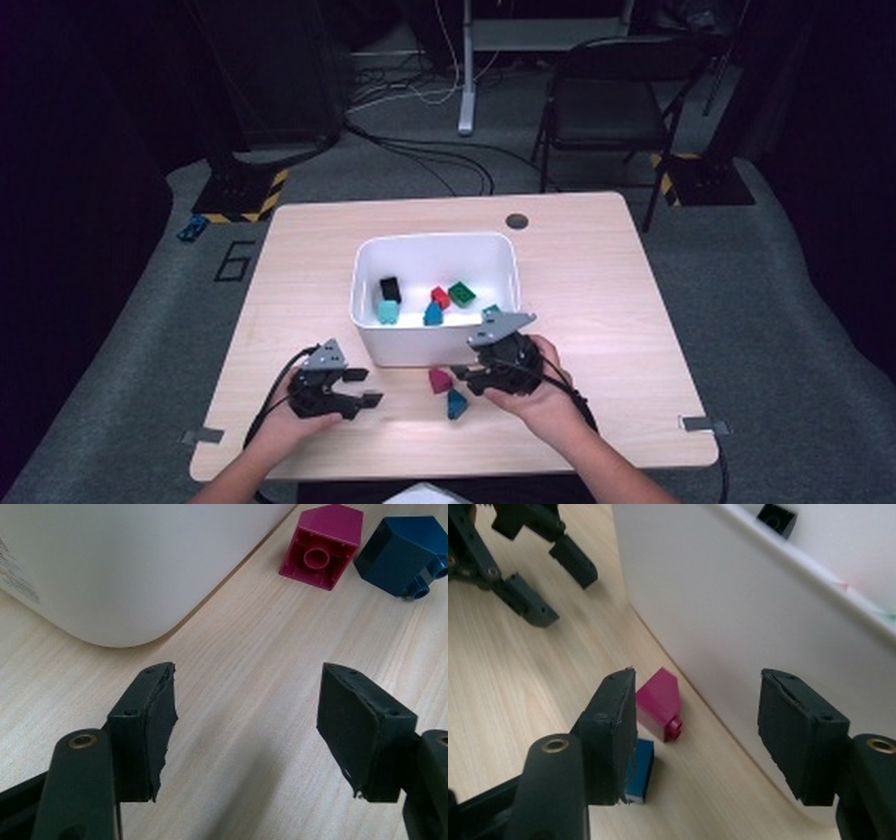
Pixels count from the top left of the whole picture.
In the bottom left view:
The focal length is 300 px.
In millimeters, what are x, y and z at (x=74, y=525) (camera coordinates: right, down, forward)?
(-37, -36, 74)

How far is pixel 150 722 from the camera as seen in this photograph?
0.229 ft

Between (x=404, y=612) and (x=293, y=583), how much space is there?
0.065 meters

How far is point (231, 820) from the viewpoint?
11.2 cm

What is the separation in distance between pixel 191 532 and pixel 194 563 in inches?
0.62

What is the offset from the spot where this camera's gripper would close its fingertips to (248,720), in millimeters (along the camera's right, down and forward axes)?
(1, 13, 17)

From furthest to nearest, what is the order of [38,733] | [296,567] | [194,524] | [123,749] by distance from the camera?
[296,567] > [38,733] > [194,524] > [123,749]

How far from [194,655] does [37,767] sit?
0.076 m

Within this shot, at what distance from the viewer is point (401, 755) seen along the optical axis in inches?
2.37

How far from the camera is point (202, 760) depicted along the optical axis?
0.395ft

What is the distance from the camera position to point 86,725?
12.1cm

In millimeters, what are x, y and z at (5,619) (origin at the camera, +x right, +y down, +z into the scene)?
(-101, -24, 139)

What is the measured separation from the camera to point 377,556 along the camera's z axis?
168 millimetres

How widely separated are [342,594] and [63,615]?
143mm

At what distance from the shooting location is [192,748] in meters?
0.122

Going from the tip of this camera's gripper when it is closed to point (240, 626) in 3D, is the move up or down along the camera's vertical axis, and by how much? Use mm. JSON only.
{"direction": "up", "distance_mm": 30}

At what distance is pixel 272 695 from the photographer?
13.8 cm

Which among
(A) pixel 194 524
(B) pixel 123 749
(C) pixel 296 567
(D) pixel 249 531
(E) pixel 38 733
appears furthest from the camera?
(C) pixel 296 567

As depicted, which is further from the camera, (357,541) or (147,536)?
(357,541)

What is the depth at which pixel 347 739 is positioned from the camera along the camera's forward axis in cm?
7.1

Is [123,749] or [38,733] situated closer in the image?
[123,749]

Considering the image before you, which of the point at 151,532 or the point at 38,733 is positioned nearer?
the point at 151,532

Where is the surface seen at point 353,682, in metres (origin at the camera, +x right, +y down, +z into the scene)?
(0.032, 0.003, 0.076)

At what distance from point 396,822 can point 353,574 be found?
0.134 metres

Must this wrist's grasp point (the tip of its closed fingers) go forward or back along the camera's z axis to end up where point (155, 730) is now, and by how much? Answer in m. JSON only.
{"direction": "back", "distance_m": 0.039}

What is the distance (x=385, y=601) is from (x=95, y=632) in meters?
0.156

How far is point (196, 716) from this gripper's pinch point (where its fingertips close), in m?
0.028
